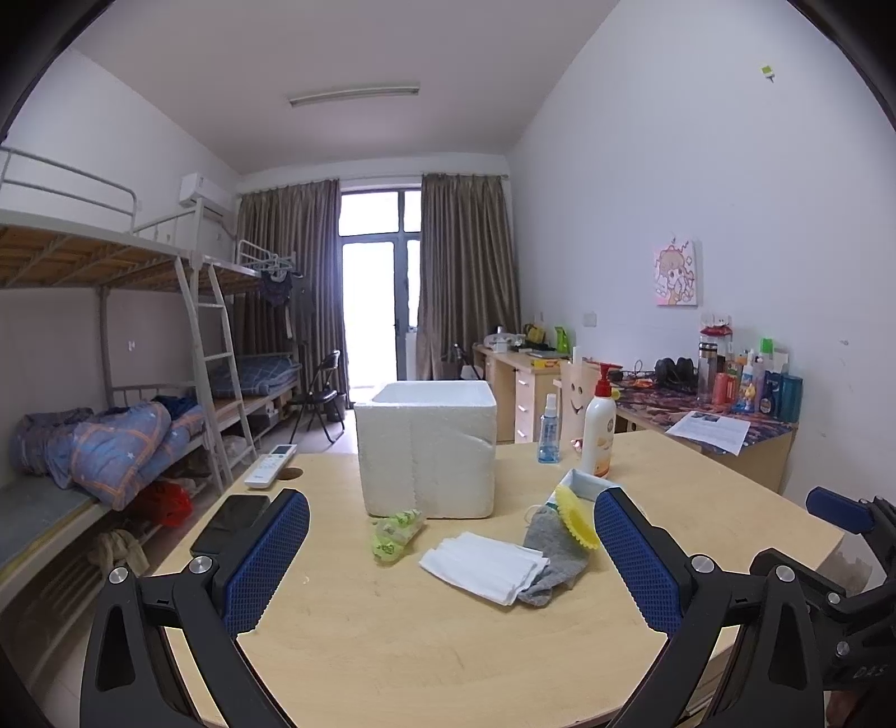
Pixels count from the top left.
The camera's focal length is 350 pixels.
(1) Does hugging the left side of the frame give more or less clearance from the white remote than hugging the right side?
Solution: less
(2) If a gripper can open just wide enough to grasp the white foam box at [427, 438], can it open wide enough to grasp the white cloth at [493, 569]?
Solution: yes
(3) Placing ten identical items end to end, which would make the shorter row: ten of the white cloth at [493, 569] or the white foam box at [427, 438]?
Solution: the white cloth
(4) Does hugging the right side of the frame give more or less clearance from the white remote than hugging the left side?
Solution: more
